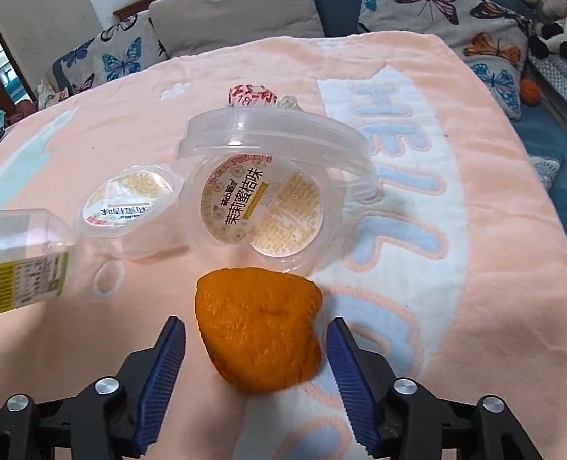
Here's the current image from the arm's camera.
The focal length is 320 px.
Depth comparison between the spot at pixel (154, 30) and the spot at pixel (274, 103): which is farther?
=> The spot at pixel (154, 30) is further.
How far away does the spot at pixel (340, 262) sit from the point where this was shot in centimetres? A rough figure will do.
=> Depth: 16 cm.
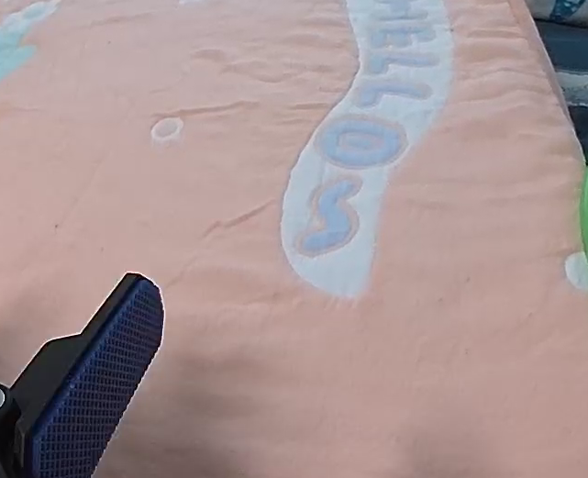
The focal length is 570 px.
Depth comparison between the spot at pixel (234, 20) and the spot at pixel (180, 327): which is farther?
=> The spot at pixel (234, 20) is further.
How far away does the spot at pixel (357, 211) sit from the point where this was shot in centimetres? A rough figure will do.
=> Depth: 31 cm.
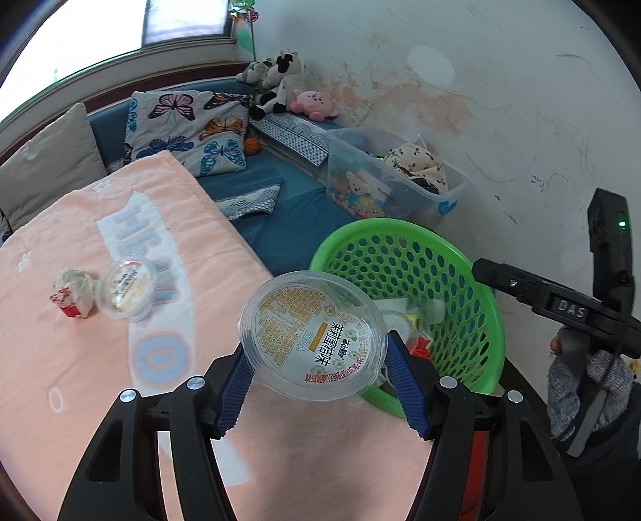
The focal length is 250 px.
Depth comparison between the spot at pixel (421, 429) and the spot at pixel (419, 106): which is farther?
=> The spot at pixel (419, 106) is further.
How far away does the spot at pixel (318, 245) sit from the point where this was shot in centimetres? A rough figure will do.
=> Depth: 72 cm.
